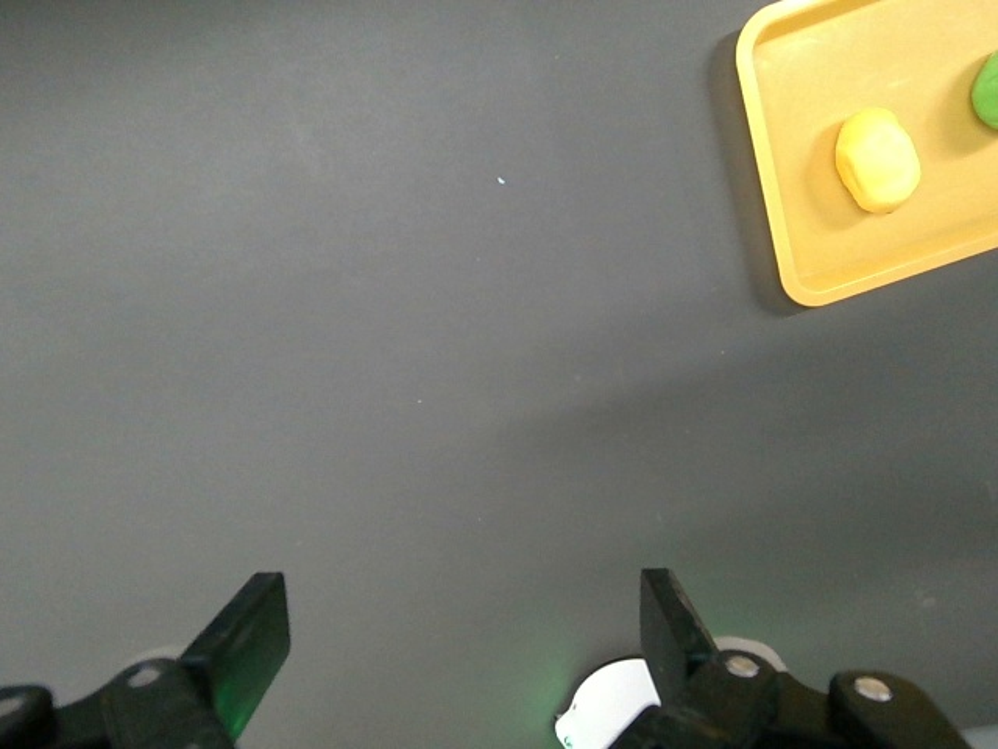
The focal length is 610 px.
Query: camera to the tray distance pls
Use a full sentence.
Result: The tray lies at roughly 58.2 centimetres from the camera.
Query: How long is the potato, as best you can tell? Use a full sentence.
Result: The physical length of the potato comes to roughly 8.7 centimetres.
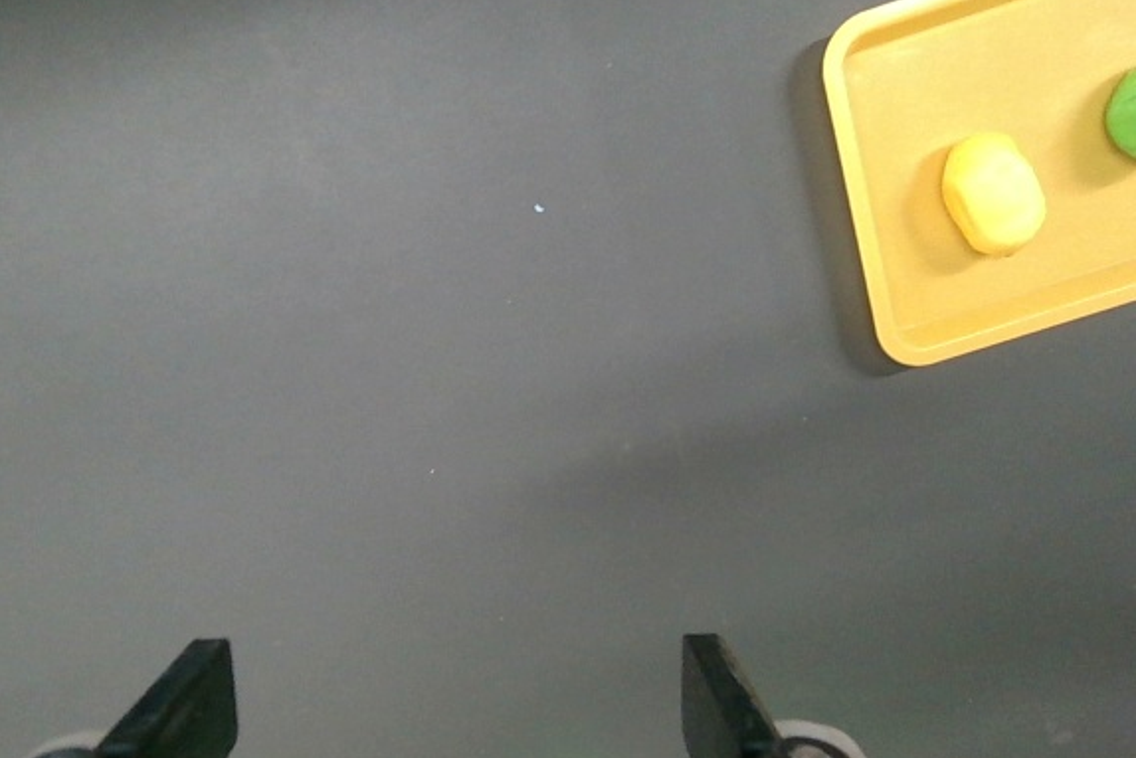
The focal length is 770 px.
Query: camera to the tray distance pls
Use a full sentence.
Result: The tray lies at roughly 61.2 centimetres from the camera.
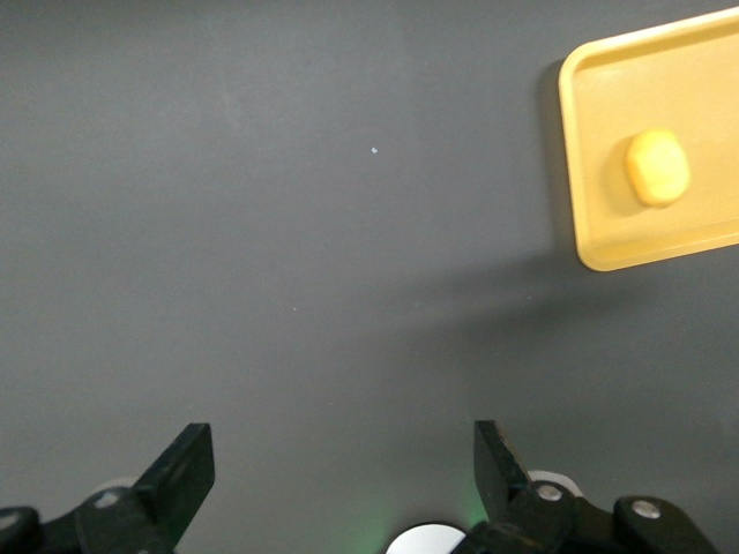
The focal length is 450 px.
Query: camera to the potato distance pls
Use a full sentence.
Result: The potato lies at roughly 49.4 centimetres from the camera.
